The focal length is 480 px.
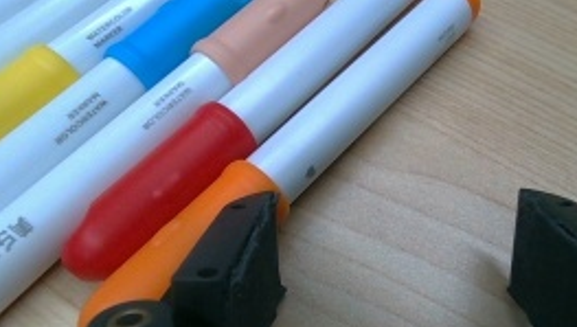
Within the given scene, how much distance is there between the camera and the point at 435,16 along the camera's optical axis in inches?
5.24

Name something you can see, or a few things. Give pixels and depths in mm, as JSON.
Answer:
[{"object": "orange marker", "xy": [332, 148], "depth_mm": 117}, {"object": "red marker", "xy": [224, 148], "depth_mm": 115}]

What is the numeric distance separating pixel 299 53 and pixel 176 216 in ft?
0.170

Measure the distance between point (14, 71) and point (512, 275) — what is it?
5.06 inches

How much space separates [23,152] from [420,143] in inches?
3.74

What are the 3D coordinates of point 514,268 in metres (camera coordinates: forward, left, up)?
(0.089, -0.045, -0.021)

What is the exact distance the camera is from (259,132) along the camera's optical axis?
0.393 feet

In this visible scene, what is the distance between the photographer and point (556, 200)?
0.078 m

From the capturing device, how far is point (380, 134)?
128 mm

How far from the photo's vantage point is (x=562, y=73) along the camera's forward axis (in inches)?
5.28

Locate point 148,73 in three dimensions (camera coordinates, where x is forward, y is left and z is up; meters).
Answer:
(0.130, 0.035, 0.023)

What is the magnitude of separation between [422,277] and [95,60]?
0.329ft

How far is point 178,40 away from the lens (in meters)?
0.134

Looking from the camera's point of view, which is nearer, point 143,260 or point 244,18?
point 143,260

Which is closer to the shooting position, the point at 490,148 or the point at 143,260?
the point at 143,260

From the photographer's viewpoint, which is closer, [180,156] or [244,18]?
[180,156]

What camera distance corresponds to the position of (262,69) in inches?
4.98

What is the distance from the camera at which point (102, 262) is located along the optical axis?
0.105 m
